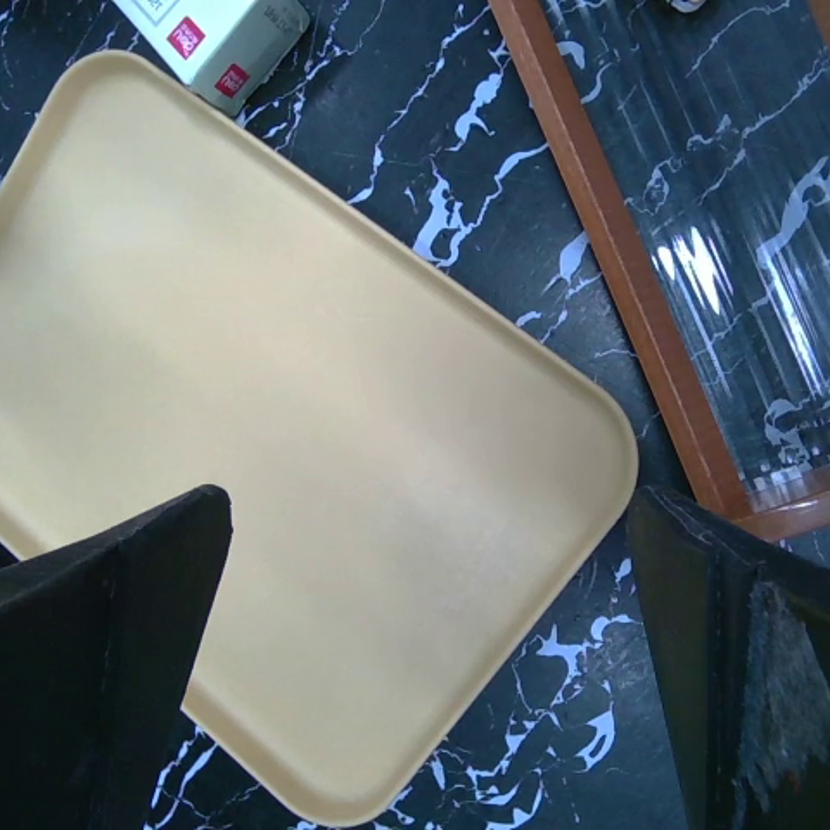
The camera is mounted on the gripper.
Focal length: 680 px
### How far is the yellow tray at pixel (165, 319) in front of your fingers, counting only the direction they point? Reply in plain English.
149 mm in the pointing direction.

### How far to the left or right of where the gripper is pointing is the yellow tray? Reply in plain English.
Estimate: 124 mm left.

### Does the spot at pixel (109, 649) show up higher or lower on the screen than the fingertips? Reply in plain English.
In the camera image, the spot at pixel (109, 649) appears lower than the fingertips.

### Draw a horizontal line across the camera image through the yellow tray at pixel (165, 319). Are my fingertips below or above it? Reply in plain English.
The fingertips appear below the yellow tray at pixel (165, 319) in the camera image.

